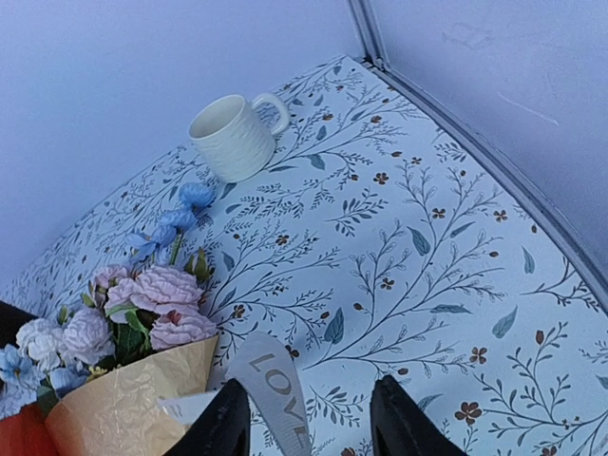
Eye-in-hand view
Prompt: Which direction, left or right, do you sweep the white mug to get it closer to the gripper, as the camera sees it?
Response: right

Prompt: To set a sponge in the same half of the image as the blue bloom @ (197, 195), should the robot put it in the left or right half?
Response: left

